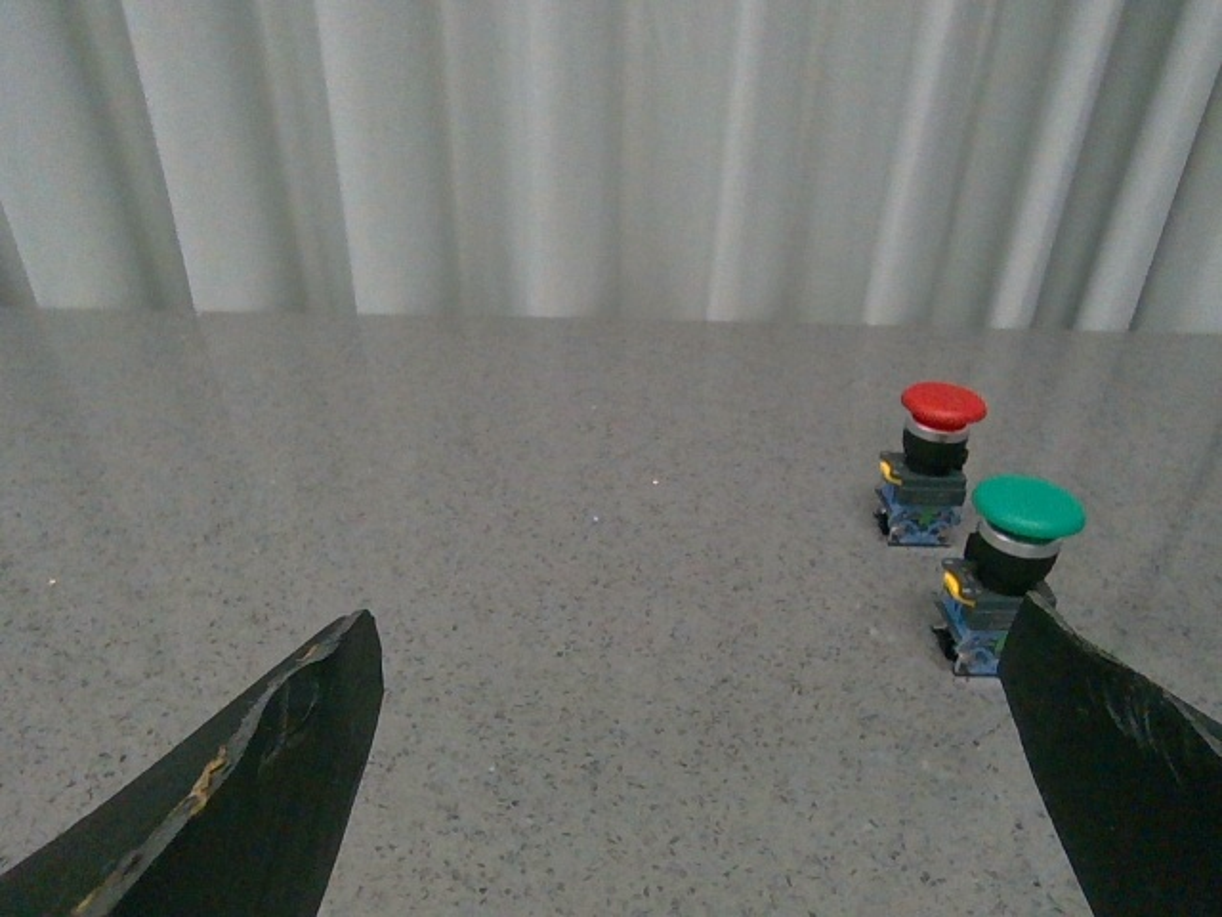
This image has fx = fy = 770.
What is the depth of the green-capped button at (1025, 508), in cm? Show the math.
Actual size ≈ 3.6 cm
Edge pixels: (976, 508), (1083, 508)
Apparent size = 1083 - 976 = 107 px
Depth = focal length · actual size / apparent size = 770 · 3.6 / 107 = 25.9 cm
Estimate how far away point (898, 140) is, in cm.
61.1
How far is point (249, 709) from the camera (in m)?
0.076
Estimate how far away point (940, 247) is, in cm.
65.7
